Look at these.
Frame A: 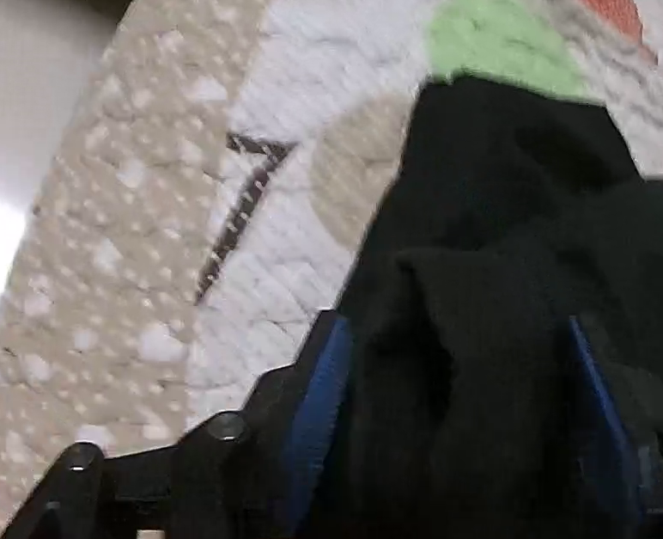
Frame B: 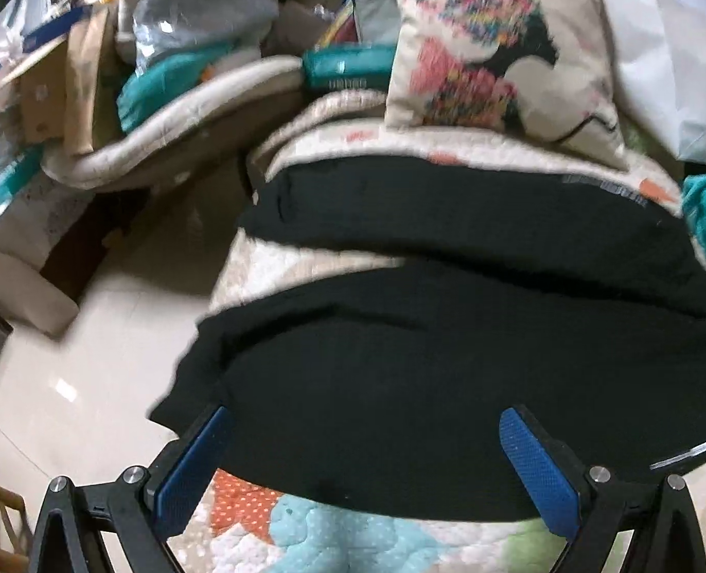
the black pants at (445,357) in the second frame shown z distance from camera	18 cm.
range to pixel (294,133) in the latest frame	43 cm.
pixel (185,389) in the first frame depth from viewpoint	16 cm.
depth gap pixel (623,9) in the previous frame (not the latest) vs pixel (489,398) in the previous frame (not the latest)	16 cm.
